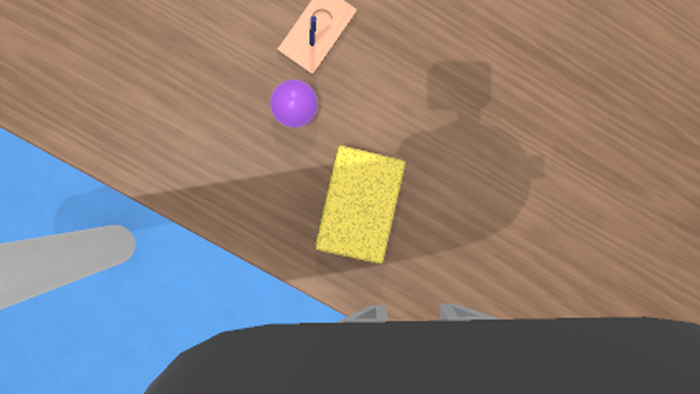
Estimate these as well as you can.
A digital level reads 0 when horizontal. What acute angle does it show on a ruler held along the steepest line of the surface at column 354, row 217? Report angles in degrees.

0°.

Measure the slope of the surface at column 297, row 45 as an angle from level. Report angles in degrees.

0°.

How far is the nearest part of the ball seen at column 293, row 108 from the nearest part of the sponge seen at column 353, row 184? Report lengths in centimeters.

3.3cm.

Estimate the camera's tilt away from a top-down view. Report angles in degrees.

5°.

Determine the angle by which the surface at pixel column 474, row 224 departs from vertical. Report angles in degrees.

90°.

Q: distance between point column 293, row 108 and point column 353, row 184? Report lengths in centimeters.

7.8cm.

